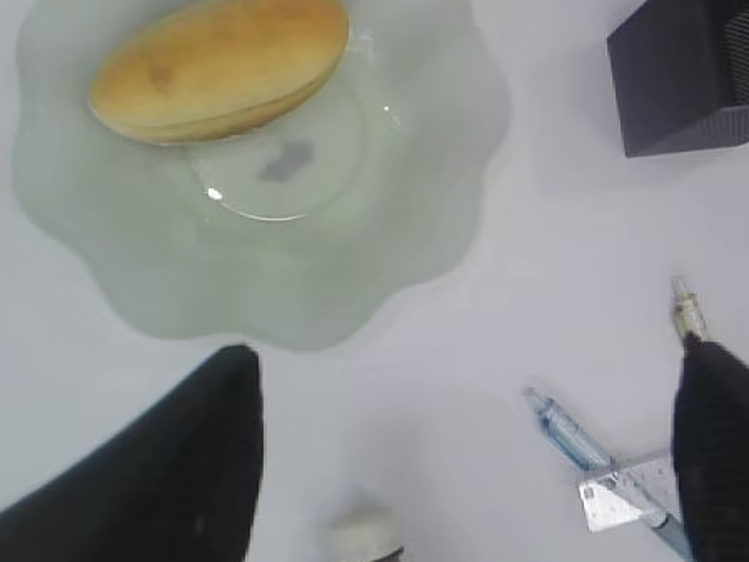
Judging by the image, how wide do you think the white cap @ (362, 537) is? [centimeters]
3
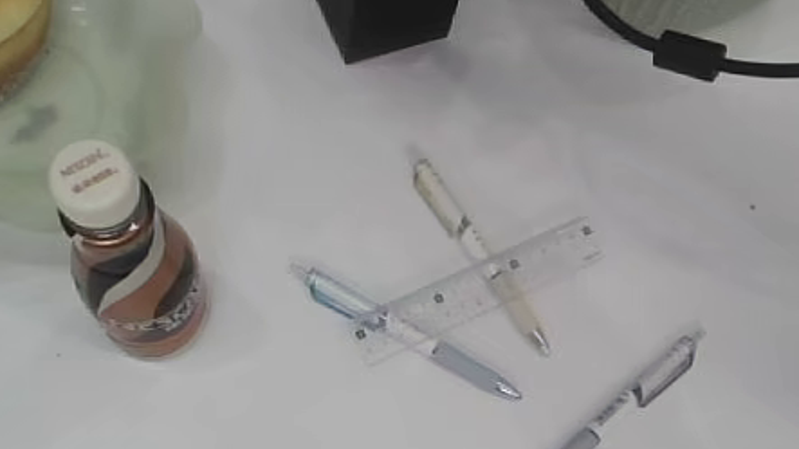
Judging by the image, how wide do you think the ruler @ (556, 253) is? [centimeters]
3
